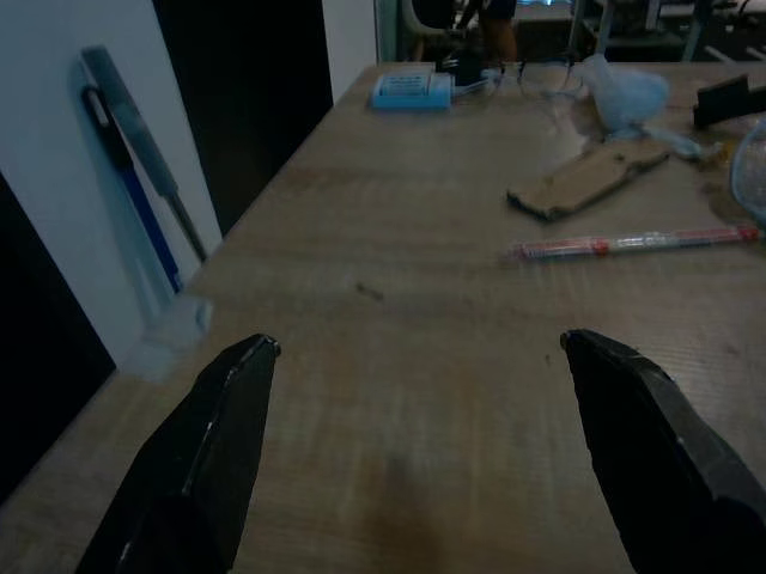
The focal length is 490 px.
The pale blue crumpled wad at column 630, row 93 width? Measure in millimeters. 58mm.
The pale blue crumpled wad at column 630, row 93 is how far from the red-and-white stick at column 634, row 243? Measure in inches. 8.2in.
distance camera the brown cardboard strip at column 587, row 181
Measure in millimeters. 348mm.
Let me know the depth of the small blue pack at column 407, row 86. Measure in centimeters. 52.1cm.
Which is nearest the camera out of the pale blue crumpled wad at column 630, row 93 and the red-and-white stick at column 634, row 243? The red-and-white stick.
